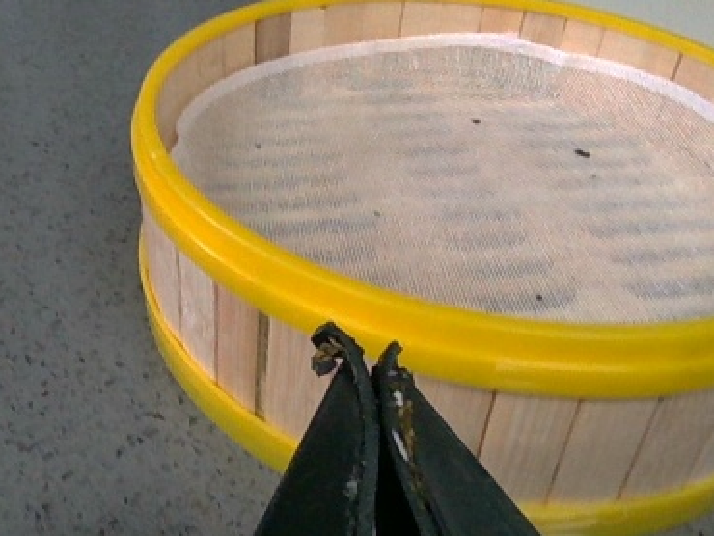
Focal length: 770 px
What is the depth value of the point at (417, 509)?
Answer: In this image, the depth of the point at (417, 509) is roughly 7.5cm.
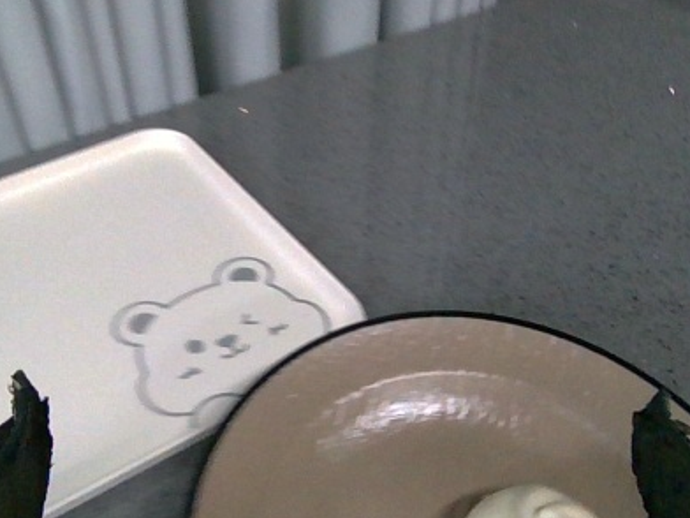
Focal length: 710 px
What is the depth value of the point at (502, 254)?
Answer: In this image, the depth of the point at (502, 254) is roughly 44.6cm.
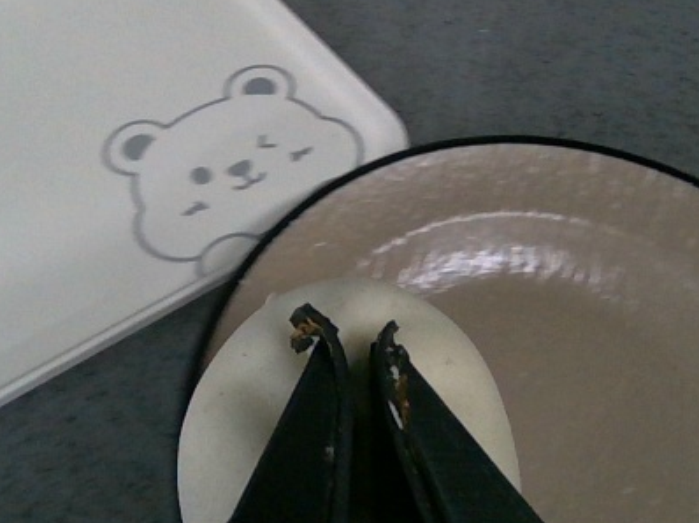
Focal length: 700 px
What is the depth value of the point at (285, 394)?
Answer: In this image, the depth of the point at (285, 394) is roughly 10.3cm.
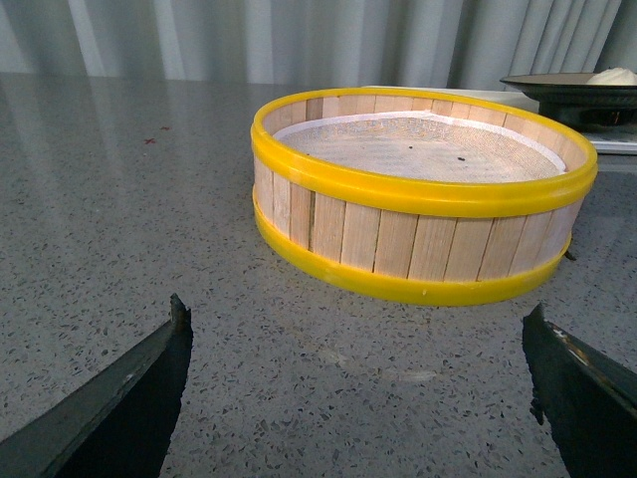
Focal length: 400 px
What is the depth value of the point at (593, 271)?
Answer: In this image, the depth of the point at (593, 271) is roughly 24.0cm.
